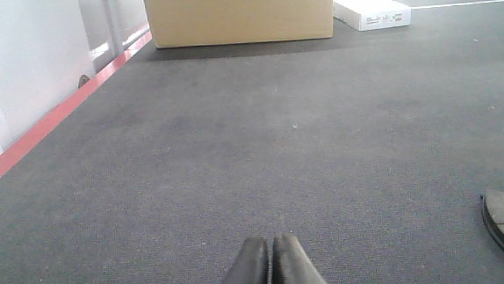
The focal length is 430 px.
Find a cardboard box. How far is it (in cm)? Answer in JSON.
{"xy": [235, 2], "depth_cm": 106.5}
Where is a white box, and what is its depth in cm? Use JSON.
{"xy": [373, 10], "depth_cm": 114.0}
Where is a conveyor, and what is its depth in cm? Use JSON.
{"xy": [264, 133], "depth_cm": 59.3}
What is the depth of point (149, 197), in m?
0.466
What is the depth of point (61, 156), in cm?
57.2
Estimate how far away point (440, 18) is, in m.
1.206
